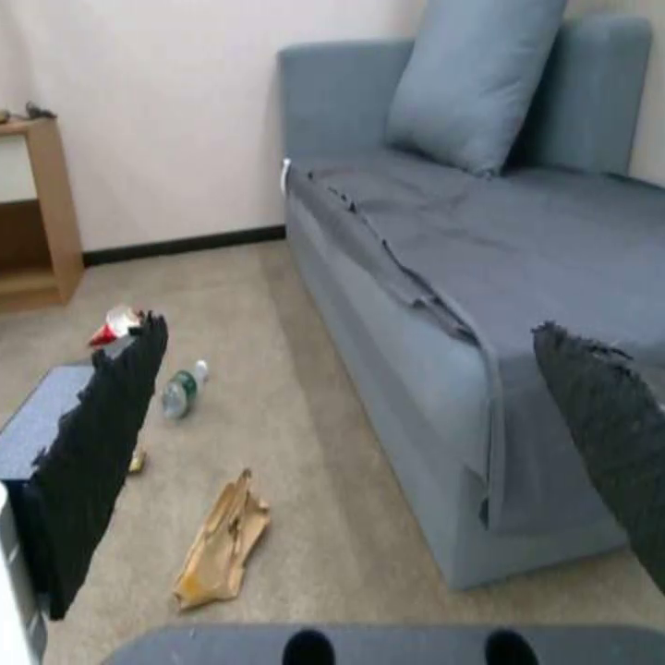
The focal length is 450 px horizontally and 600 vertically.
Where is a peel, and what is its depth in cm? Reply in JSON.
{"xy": [221, 546], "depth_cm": 68.7}
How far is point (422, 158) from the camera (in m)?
1.423
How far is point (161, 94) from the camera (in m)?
1.694
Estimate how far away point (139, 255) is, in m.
1.831
